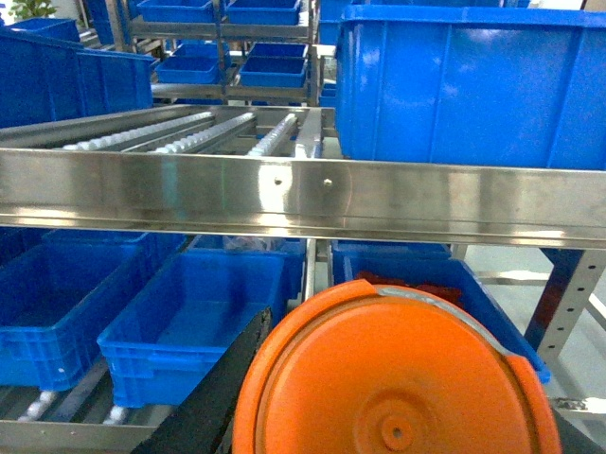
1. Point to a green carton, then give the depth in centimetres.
Not in view.
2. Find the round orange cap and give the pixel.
(398, 377)
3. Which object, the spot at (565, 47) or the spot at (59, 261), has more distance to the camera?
The spot at (59, 261).
